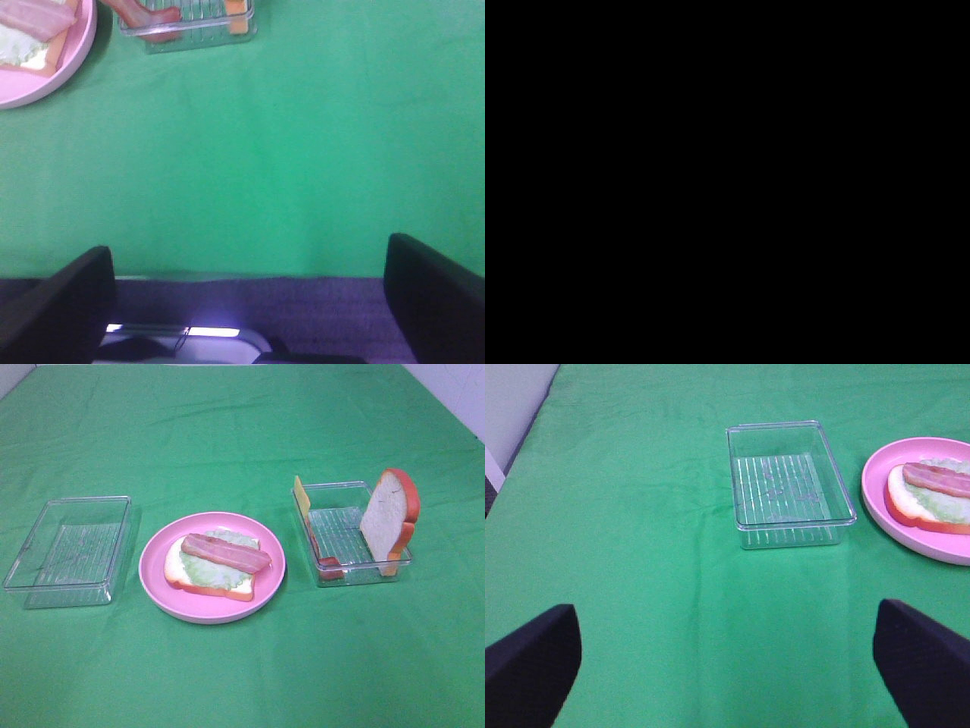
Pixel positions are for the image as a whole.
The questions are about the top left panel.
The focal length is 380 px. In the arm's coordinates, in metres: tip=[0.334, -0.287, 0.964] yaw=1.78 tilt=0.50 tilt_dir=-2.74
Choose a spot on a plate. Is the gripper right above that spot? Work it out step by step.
Plate: at (69, 68)
Spot straight below the gripper: (266, 241)
Offset right in the image ~ -0.202 m
Offset up in the image ~ 0.171 m
Image right, in the arm's axes = (cos(yaw), sin(yaw)) = (cos(1.78), sin(1.78)) = (-0.208, 0.978)
Image up, in the arm's axes = (-sin(yaw), cos(yaw)) = (-0.978, -0.208)
Move = offset right * image right + offset up * image up = -0.202 * (-0.208, 0.978) + 0.171 * (-0.978, -0.208) = (-0.125, -0.233) m
Goal = tip + move = (0.334, -0.287) + (-0.125, -0.233) = (0.209, -0.520) m
Distance to move = sqrt((-0.125)**2 + (-0.233)**2) = 0.264 m
Lined up (within 0.02 m)? 0.264 >= 0.02, so no
